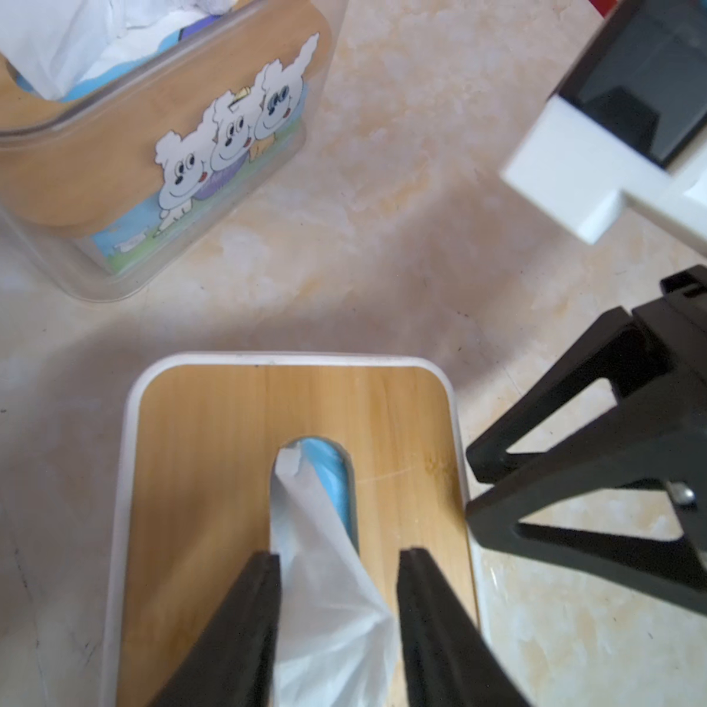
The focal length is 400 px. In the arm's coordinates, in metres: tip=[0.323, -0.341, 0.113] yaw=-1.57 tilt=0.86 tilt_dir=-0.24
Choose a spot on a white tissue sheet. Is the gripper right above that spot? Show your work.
White tissue sheet: at (354, 666)
Spot straight below the gripper: (278, 542)
Gap right in the image ≈ 0.014 m
Gap up in the image ≈ -0.027 m
Image right, in the arm's axes = (cos(yaw), sin(yaw)) = (cos(-1.57), sin(-1.57)) = (0.001, -1.000)
Image up, in the arm's axes = (-sin(yaw), cos(yaw)) = (1.000, 0.001)
Move = gap right · image right + gap up · image up = 0.014 · (0.001, -1.000) + (-0.027) · (1.000, 0.001) = (-0.027, -0.014) m
Goal = tip + move = (0.323, -0.341) + (-0.027, -0.014) = (0.296, -0.355) m
Distance to move = √((-0.027)² + (-0.014)²) = 0.030 m
Lined up (within 0.02 m)? 0.030 ≥ 0.02, so no
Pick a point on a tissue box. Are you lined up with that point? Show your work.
Tissue box: at (107, 175)
Spot straight below the gripper: (278, 542)
Gap right in the image ≈ -0.079 m
Gap up in the image ≈ 0.120 m
Image right, in the arm's axes = (cos(yaw), sin(yaw)) = (cos(-1.57), sin(-1.57)) = (0.001, -1.000)
Image up, in the arm's axes = (-sin(yaw), cos(yaw)) = (1.000, 0.001)
Move = gap right · image right + gap up · image up = -0.079 · (0.001, -1.000) + 0.120 · (1.000, 0.001) = (0.120, 0.079) m
Goal = tip + move = (0.323, -0.341) + (0.120, 0.079) = (0.443, -0.262) m
Distance to move = √(0.120² + 0.079²) = 0.144 m
Lined up (within 0.02 m)? 0.144 ≥ 0.02, so no
